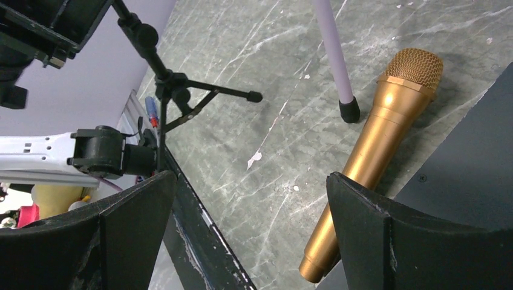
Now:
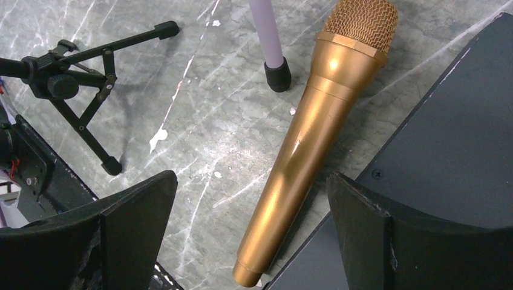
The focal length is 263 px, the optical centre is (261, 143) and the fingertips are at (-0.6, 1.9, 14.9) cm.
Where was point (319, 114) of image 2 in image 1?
[377, 134]
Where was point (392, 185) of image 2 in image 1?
[434, 186]
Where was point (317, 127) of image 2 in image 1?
[376, 144]
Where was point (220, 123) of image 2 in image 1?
[302, 148]
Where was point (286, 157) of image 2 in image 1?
[349, 171]
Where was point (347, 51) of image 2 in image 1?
[399, 87]
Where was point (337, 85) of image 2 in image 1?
[392, 112]
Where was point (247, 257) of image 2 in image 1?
[313, 253]
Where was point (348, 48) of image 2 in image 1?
[398, 85]
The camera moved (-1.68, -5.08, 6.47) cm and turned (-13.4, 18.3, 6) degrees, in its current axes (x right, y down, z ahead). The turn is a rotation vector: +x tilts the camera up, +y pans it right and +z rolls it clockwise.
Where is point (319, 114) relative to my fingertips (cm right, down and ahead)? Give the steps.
Match in image 1: (377, 134)
Lens distortion: small
Corrected for the turn = (377, 134) rotated by (13.4, -18.3, -6) degrees = (284, 66)
Parallax in y = 66 - 114 = -48 px
Pixels from centre = 66 - 143 = -77 px
Depth = (focal length · move down - pixels from centre · move ahead) / parallax = (263 · (-5.08) - (-77) · 6.47) / (-48) = (-1336.04 - (-498.19)) / (-48) = -837.85 / (-48) = 17.5 cm
Right of the camera = (x - centre x) · depth / focal length = (319 - 261) · 17.5 / 263 = 3.9 cm
Down from the camera = (y - centre y) · depth / focal length = (114 - 143) · 17.5 / 263 = -1.9 cm
From the fingertips = (right, down, depth) - fingertips = (3.9, -1.9, 17.5) - (-0.6, 1.9, 14.9) = (4.5, -3.8, 2.6) cm
Between the fingers? no
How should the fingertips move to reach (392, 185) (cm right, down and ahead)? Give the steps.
Match in image 1: (434, 186)
Lens distortion: small
Corrected for the turn = (434, 186) rotated by (13.4, -18.3, -6) degrees = (331, 110)
Parallax in y = 110 - 185 = -75 px
Pixels from centre = 110 - 143 = -33 px
Depth = (focal length · move down - pixels from centre · move ahead) / parallax = (263 · (-5.08) - (-33) · 6.47) / (-75) = (-1336.04 - (-213.51)) / (-75) = -1122.53 / (-75) = 15.0 cm
Right of the camera = (x - centre x) · depth / focal length = (392 - 261) · 15.0 / 263 = 7.5 cm
Down from the camera = (y - centre y) · depth / focal length = (185 - 143) · 15.0 / 263 = 2.4 cm
From the fingertips = (right, down, depth) - fingertips = (7.5, 2.4, 15.0) - (-0.6, 1.9, 14.9) = (8.1, 0.5, 0.1) cm
Between the fingers? no
